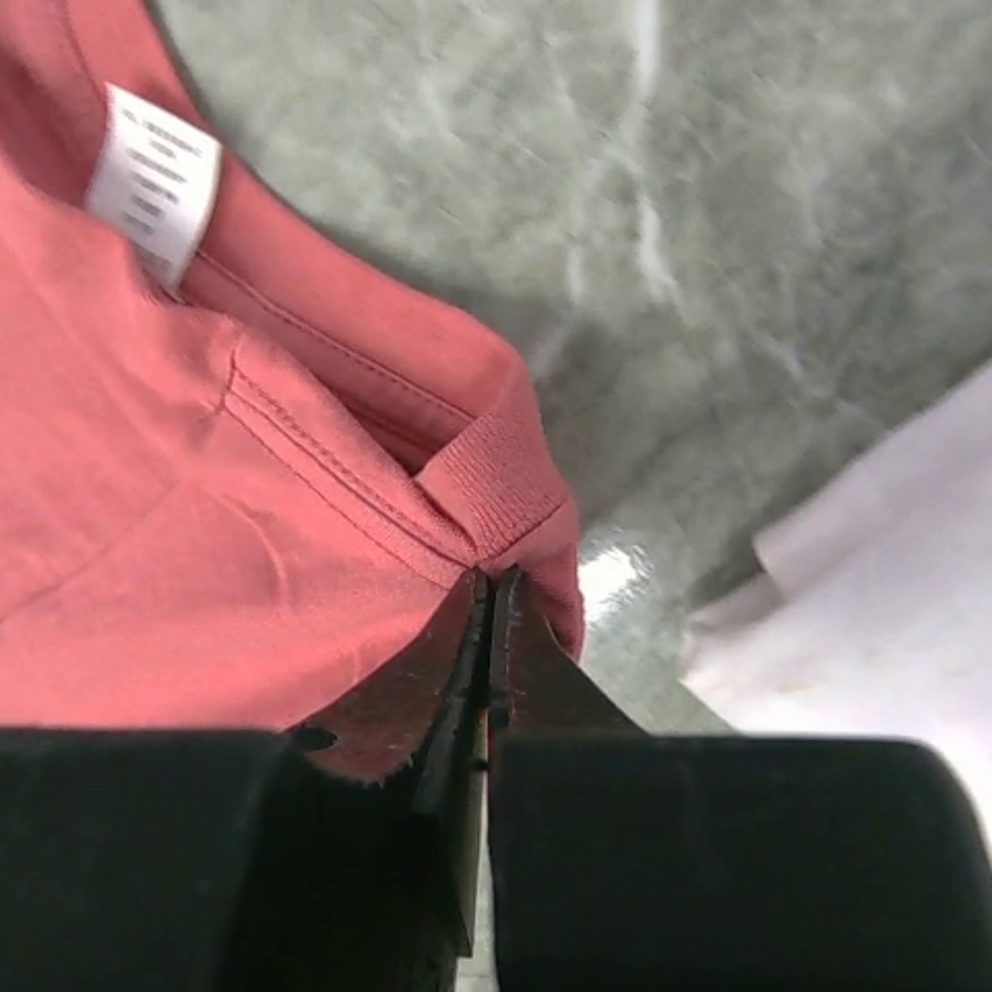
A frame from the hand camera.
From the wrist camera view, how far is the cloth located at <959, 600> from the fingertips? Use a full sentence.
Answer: The distance separating the cloth located at <959, 600> from the fingertips is 0.080 m.
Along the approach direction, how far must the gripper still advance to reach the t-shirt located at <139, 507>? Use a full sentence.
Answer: Measured along the approach axis, the fingertips are short of the t-shirt located at <139, 507> by 0.041 m.
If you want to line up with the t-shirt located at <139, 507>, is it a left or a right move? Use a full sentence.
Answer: Aligning the TCP with the t-shirt located at <139, 507> requires a shift to the left.
